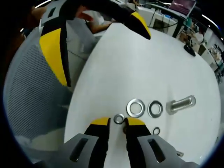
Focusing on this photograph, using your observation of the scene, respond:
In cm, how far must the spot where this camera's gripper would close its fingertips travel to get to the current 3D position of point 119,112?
1.5

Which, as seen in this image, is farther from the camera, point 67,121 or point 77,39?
point 77,39

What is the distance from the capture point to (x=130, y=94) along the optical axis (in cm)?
13.9

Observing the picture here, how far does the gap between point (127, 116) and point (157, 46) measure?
0.815ft

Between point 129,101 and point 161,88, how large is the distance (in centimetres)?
8.1

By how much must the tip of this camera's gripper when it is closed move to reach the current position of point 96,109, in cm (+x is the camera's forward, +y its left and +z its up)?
(0.3, 3.8, 1.7)

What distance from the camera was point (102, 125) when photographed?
0.081 meters

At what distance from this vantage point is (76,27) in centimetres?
14.4

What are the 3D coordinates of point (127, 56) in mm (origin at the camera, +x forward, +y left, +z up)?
(179, -32, 74)

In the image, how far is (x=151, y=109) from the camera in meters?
0.125

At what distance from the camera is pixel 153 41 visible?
0.220 m

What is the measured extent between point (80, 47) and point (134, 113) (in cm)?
23.0

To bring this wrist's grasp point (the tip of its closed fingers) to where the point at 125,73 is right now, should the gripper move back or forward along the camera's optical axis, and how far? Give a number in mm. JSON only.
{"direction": "forward", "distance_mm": 33}

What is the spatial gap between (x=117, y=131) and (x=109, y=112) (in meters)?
0.038

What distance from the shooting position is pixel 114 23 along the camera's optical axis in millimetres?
293

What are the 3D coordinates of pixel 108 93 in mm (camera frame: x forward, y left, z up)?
(141, 13, -15)

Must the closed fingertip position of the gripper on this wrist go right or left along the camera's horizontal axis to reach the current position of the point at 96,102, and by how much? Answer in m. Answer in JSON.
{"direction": "left", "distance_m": 0.038}

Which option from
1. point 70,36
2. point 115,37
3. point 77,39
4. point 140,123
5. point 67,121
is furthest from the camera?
point 115,37

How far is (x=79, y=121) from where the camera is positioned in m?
0.119

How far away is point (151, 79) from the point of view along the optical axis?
5.96 inches

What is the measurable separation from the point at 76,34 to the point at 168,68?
285 mm

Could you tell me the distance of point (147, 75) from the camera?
0.510ft

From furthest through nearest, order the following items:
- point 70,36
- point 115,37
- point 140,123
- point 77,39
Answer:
point 115,37 → point 77,39 → point 70,36 → point 140,123

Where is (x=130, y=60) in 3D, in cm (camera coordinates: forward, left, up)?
(17.4, -4.0, 6.2)

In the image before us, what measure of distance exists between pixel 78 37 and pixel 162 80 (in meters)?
0.261

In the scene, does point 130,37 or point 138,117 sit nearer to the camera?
point 138,117

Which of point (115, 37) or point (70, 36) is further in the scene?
point (115, 37)
